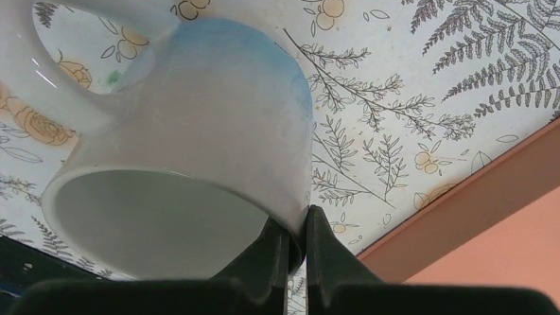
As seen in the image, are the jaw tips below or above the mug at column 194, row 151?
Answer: Below
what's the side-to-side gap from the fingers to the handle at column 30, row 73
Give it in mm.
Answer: 63 mm left
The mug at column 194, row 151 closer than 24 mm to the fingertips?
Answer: No
